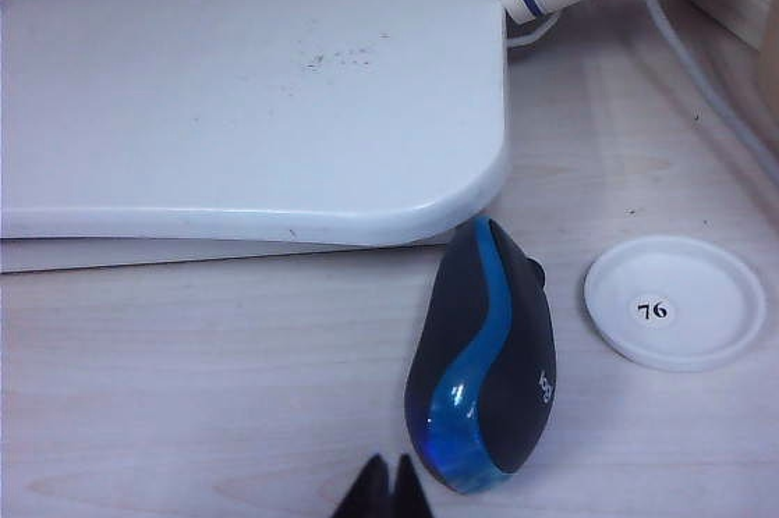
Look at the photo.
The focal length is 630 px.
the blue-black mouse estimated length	80 millimetres
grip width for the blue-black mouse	45 millimetres
